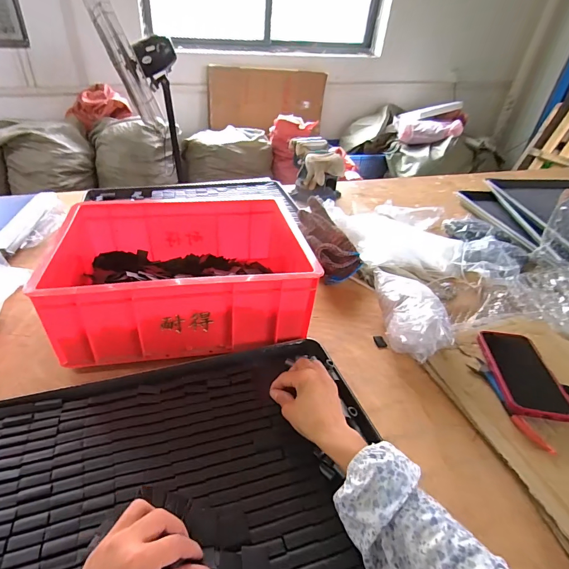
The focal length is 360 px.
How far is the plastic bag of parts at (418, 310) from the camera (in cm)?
62.4
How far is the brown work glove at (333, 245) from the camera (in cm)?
77.8
